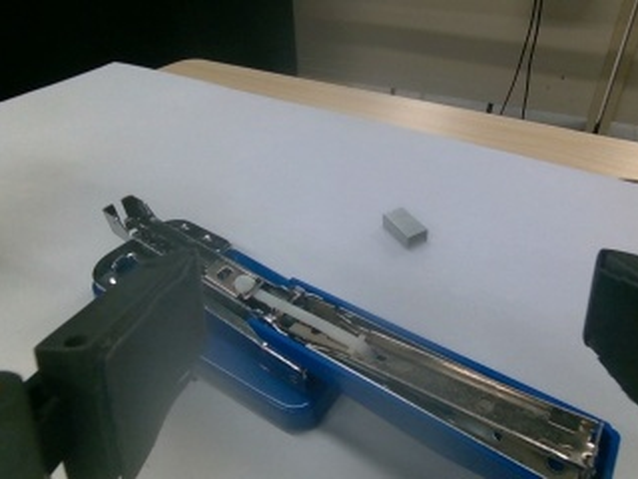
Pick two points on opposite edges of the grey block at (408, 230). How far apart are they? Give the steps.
Actual size ≈ 2.4 cm
Edges: (388, 213), (422, 242)
Apparent size = sqrt((422 - 388)^2 + (242 - 213)^2) = 45 px
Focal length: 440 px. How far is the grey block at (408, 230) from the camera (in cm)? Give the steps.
Distance from the camera = focal length * actual size / apparent size = 440 * 2.4 / 45 = 23.5 cm
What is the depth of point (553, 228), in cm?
22.7
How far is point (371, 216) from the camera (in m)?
0.245
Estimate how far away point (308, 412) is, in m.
0.148
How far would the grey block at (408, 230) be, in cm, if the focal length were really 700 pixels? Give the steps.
Distance from the camera = focal length * actual size / apparent size = 700 * 2.4 / 45 = 37.3 cm
